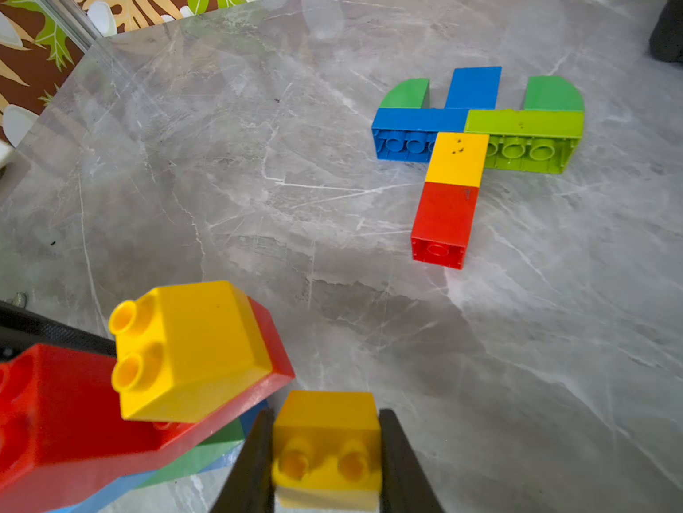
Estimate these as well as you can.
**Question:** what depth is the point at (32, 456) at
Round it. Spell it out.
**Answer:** Seven centimetres.

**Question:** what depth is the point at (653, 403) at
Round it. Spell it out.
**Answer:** Fifteen centimetres.

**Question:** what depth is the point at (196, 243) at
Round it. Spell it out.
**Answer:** Twenty-six centimetres.

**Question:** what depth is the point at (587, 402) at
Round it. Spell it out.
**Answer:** Fifteen centimetres.

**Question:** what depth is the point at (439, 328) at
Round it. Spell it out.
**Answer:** Nineteen centimetres.

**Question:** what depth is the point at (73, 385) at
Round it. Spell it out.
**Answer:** Eight centimetres.

